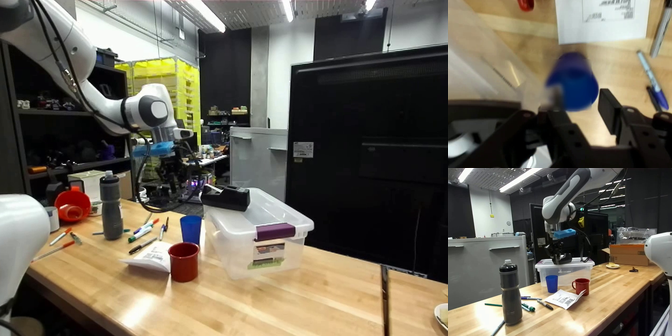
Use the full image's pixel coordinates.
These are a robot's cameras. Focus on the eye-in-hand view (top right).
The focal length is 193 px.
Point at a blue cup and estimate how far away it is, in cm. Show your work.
Location: (580, 91)
Endpoints: (556, 61), (592, 103)
Size in the image = √((592 - 556)² + (103 - 61)²) = 55 px
Physical size ≈ 9.2 cm
Depth = focal length · physical size / size in the image = 193 · 9.2 / 55 = 32.3 cm
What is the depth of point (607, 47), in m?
0.342
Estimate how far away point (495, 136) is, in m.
0.098
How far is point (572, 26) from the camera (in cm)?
33.8
